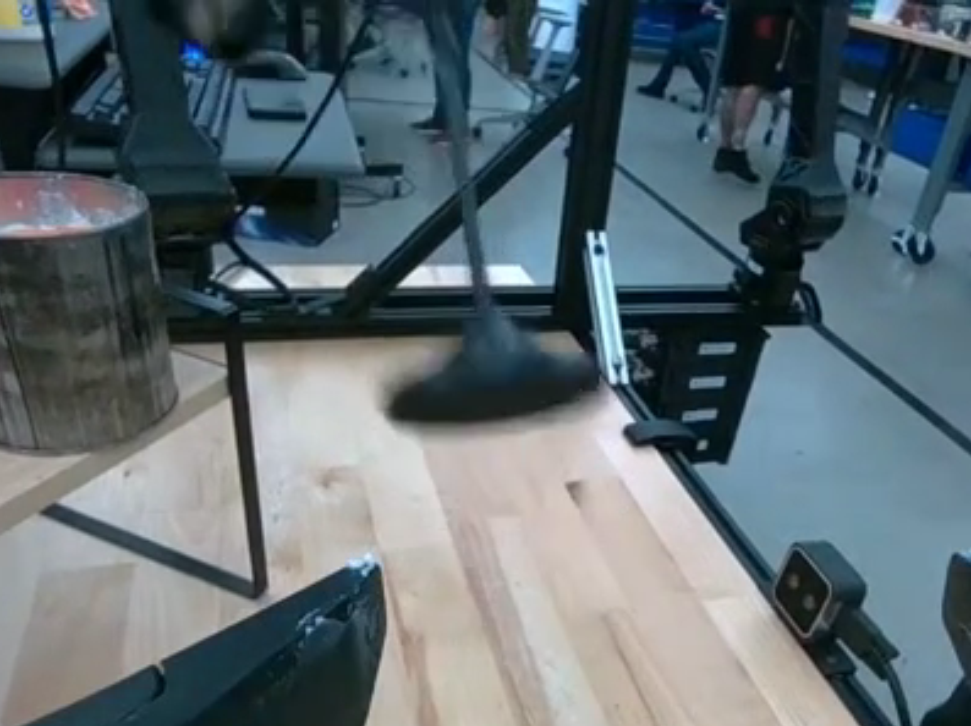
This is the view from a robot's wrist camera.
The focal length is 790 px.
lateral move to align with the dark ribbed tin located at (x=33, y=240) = left 19.9 cm
